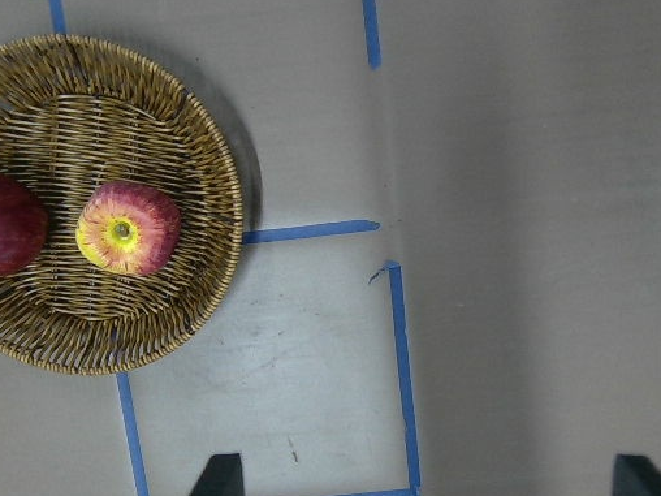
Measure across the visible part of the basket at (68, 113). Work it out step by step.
True size ≈ 24.6 cm
Edge pixels: (94, 39), (94, 374)
Size in the image = 374 - 39 = 335 px
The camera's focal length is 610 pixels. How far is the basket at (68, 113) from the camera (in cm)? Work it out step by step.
Distance = focal length · true size / size in the image = 610 · 24.6 / 335 = 44.8 cm
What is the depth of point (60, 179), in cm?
47.3
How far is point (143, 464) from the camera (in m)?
0.52
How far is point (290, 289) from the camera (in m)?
0.50
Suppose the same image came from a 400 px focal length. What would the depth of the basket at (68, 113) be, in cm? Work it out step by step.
Distance = focal length · true size / size in the image = 400 · 24.6 / 335 = 29.4 cm
